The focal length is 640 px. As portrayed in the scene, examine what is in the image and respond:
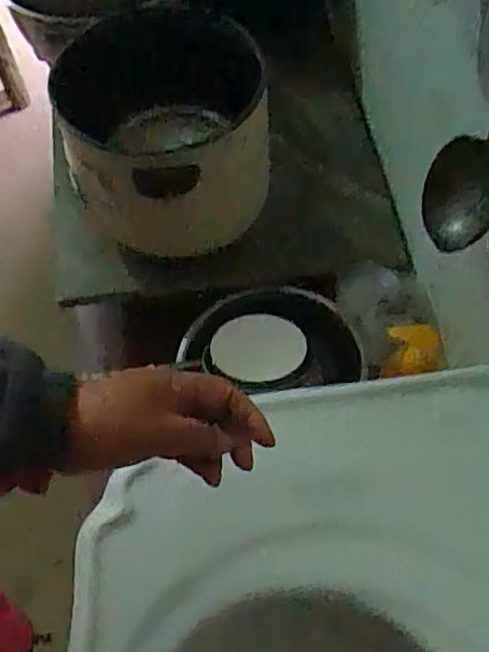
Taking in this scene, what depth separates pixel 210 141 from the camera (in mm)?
853

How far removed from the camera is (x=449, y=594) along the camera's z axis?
1.601ft

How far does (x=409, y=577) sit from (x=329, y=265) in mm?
645

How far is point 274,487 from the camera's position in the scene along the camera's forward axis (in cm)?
54.5

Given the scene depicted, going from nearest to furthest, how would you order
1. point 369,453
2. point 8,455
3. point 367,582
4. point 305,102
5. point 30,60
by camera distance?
point 8,455
point 367,582
point 369,453
point 305,102
point 30,60

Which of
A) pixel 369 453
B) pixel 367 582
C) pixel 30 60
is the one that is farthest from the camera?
pixel 30 60

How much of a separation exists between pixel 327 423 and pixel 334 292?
0.392 meters

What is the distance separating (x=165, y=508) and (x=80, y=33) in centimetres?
75.5

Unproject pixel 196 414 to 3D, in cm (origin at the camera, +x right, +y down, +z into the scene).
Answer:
(-3.0, 5.6, 39.8)

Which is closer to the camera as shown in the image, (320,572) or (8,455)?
(8,455)

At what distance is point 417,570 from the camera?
1.650 ft

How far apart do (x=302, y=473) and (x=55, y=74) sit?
82.7 cm

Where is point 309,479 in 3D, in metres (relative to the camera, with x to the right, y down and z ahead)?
(0.057, 0.135, 0.547)

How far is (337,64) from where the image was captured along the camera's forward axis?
3.083 feet

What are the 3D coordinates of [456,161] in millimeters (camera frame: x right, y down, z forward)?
(196, -149, 610)

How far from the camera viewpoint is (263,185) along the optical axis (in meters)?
0.938

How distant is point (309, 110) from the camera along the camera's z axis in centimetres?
100.7

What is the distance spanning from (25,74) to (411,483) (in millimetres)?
1809

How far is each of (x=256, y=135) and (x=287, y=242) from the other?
292mm

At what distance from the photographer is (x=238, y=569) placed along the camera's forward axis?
0.518 m

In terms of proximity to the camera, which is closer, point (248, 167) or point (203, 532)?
point (203, 532)

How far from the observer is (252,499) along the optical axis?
541 millimetres
